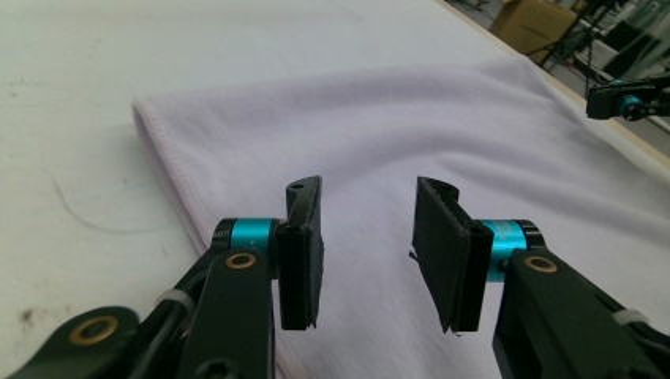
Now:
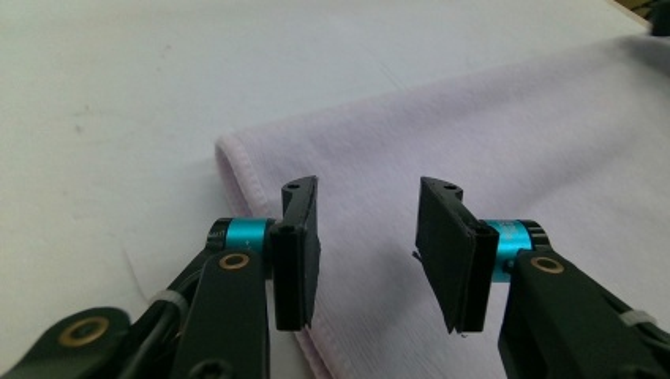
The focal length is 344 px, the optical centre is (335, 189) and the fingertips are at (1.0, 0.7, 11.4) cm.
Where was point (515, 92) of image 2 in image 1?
[391, 88]
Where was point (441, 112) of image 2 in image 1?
[324, 99]
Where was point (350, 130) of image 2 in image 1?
[245, 103]
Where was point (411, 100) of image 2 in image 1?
[301, 86]
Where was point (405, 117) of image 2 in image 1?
[293, 99]
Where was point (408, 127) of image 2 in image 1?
[295, 106]
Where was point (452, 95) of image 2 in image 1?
[336, 87]
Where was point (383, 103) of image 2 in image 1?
[276, 86]
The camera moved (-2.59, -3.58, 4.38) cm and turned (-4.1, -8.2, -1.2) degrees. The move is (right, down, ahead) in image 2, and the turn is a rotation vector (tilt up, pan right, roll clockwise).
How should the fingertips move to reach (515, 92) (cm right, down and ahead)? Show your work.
In image 1: (391, 88)
Lens distortion: small
Corrected for the turn = (391, 88) rotated by (4.1, 8.2, 1.2) degrees = (448, 58)
Shift in x = 448 - 515 = -67 px
Pixels from centre = 448 - 335 = 113 px
Depth = (focal length · move right - pixels from centre · move ahead) / shift = (344 · (-2.59) - 113 · 4.38) / (-67) = (-890.96 - 494.94) / (-67) = -1385.9 / (-67) = 20.7 cm
Right of the camera ≈ 11.0 cm
Down from the camera ≈ -5.9 cm
From the fingertips = (right, down, depth) - fingertips = (11.0, -5.9, 20.7) - (1.0, 0.7, 11.4) = (10.0, -6.6, 9.3) cm
Between the fingers? no
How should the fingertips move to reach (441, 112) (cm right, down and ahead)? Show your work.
In image 1: (324, 99)
Lens distortion: small
Corrected for the turn = (324, 99) rotated by (4.1, 8.2, 1.2) degrees = (376, 72)
Shift in x = 376 - 441 = -65 px
Pixels from centre = 376 - 335 = 41 px
Depth = (focal length · move right - pixels from centre · move ahead) / shift = (344 · (-2.59) - 41 · 4.38) / (-65) = (-890.96 - 179.58) / (-65) = -1070.54 / (-65) = 16.5 cm
Right of the camera = (x - centre x) · depth / focal length = (441 - 335) · 16.5 / 344 = 5.1 cm
Down from the camera = (y - centre y) · depth / focal length = (112 - 189) · 16.5 / 344 = -3.7 cm
From the fingertips = (right, down, depth) - fingertips = (5.1, -3.7, 16.5) - (1.0, 0.7, 11.4) = (4.1, -4.4, 5.1) cm
Between the fingers? no
